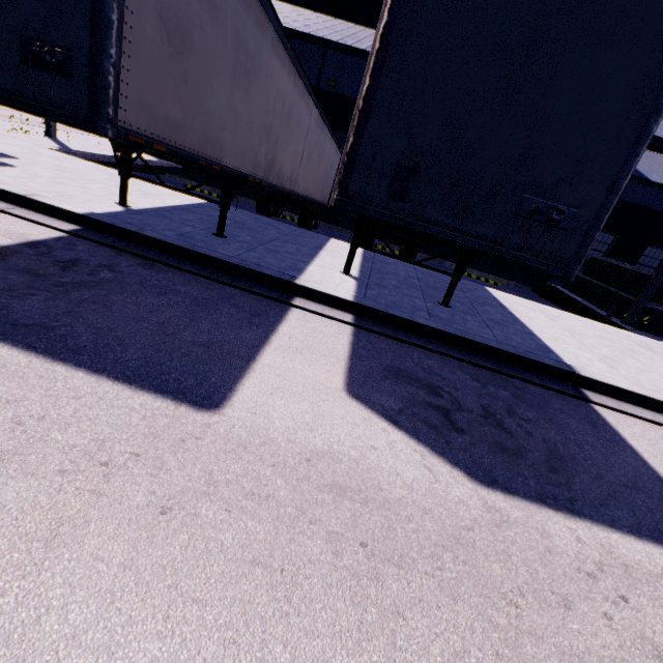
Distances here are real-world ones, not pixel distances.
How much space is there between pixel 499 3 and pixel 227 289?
4.52m

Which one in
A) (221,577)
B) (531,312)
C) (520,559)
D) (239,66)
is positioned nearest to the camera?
(221,577)

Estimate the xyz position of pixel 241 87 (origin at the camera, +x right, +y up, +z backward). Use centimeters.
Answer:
(-151, 410, -557)

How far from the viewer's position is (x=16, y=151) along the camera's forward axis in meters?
9.05

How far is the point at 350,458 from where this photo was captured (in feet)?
9.37

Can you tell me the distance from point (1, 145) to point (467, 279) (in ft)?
56.6

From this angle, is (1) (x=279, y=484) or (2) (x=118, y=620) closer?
(2) (x=118, y=620)

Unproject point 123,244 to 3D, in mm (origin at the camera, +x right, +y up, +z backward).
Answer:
(-3534, 1472, -5641)

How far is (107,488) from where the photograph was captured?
2078 millimetres

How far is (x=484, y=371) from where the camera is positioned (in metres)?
5.25

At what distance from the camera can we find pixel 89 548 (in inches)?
70.0

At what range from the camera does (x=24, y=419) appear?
7.70 ft

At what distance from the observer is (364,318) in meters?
5.66

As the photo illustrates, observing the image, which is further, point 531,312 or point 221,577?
point 531,312

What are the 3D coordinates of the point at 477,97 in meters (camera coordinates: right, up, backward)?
(1.32, 2.11, -3.00)

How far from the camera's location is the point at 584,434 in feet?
14.2

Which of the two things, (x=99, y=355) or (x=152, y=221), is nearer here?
(x=99, y=355)

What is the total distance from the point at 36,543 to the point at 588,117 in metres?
5.01

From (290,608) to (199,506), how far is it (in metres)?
0.81

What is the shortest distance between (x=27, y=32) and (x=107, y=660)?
494cm

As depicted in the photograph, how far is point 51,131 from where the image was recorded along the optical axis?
13148mm

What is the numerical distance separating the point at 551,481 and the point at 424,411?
137 cm

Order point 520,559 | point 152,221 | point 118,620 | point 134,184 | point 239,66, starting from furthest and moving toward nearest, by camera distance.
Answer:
point 134,184, point 152,221, point 239,66, point 520,559, point 118,620
